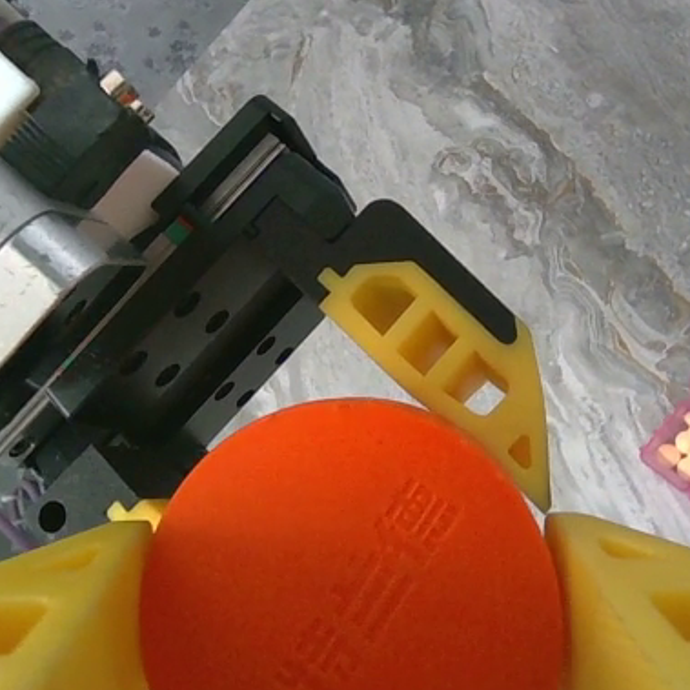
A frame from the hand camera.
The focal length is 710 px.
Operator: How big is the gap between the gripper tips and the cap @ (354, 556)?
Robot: 0.015 m
